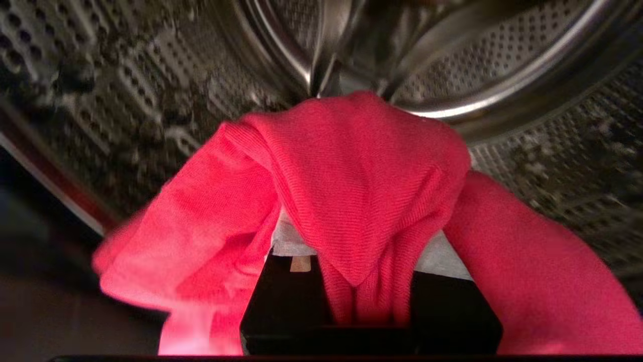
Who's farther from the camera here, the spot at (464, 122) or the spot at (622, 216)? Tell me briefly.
the spot at (464, 122)
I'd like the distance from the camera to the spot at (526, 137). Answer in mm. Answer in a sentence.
The spot at (526, 137) sits about 467 mm away.
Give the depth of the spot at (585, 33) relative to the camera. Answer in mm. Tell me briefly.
430 mm from the camera.
